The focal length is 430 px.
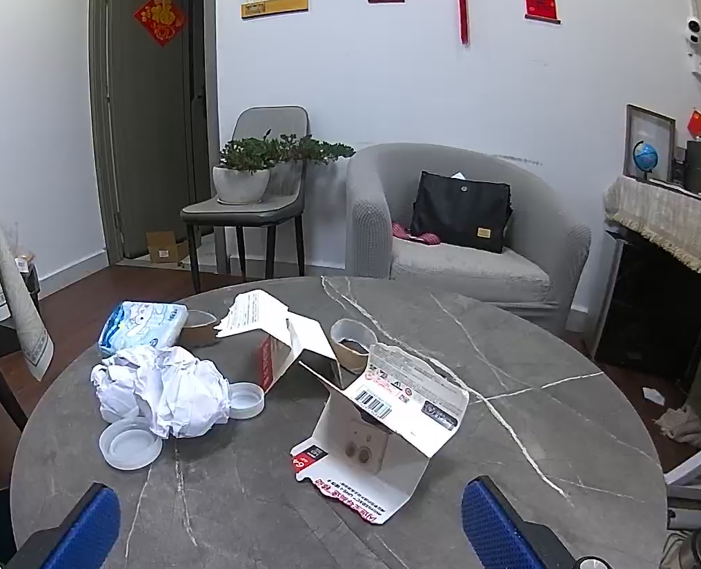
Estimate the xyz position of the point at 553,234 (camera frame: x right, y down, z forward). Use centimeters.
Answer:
(60.0, -16.8, 114.8)

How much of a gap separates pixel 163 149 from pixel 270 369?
2.622 m

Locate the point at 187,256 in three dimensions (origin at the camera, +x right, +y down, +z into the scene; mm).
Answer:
(-956, -185, 2389)

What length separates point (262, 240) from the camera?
1.961m

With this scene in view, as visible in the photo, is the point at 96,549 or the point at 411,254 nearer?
the point at 96,549

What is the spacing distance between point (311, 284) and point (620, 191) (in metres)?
1.462

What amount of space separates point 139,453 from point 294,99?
5.756ft

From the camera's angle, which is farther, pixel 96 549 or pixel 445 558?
pixel 445 558

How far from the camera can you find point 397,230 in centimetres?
141.3

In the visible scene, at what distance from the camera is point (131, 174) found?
7.568 ft

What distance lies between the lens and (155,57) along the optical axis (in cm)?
222.6

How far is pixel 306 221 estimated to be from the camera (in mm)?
1883

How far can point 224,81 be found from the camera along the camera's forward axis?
1.760 m

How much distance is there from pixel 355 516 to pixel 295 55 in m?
1.846

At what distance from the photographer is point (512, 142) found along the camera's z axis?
153.5cm

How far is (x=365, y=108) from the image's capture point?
5.412 feet

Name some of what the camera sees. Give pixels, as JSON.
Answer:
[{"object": "clear plastic lid", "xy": [130, 445]}]

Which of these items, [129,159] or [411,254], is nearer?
[411,254]
